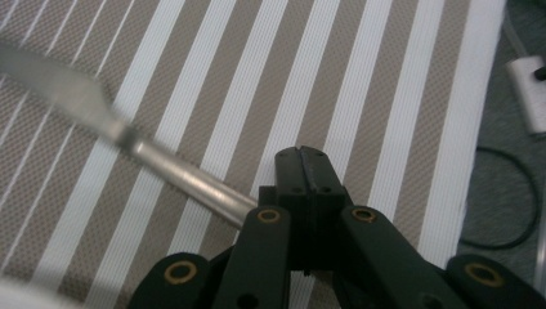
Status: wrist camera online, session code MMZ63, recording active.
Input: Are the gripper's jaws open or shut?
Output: The gripper's jaws are shut, or very nearly so.
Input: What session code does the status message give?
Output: The session code is MMZ63.
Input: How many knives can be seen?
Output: There is one knife in view.
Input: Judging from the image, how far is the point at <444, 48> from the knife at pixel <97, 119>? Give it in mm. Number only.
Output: 152
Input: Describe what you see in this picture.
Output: A black gripper is over a metal knife on a grey-brown and white striped surface, with a dark floor, a black cable and a white object off to the right.
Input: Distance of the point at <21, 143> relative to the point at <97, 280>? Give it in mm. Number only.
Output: 65
